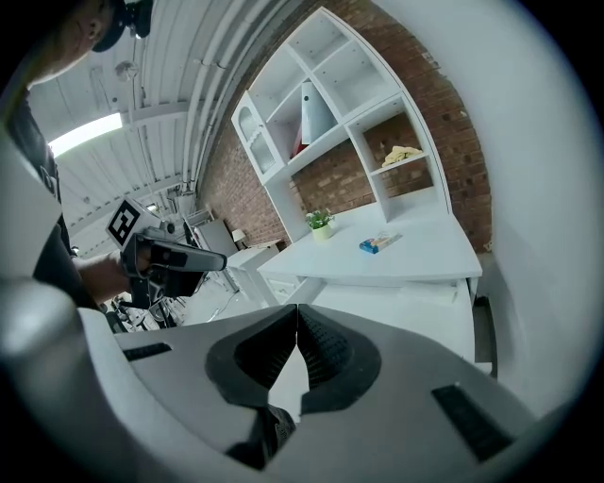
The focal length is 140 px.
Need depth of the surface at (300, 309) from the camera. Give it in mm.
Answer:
98 millimetres
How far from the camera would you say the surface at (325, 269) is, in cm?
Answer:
53 centimetres
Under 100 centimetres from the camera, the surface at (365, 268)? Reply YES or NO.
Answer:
YES
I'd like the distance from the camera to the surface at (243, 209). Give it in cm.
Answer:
207 centimetres
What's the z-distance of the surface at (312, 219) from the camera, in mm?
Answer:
893 millimetres
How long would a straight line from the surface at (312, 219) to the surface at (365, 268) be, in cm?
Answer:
54 centimetres
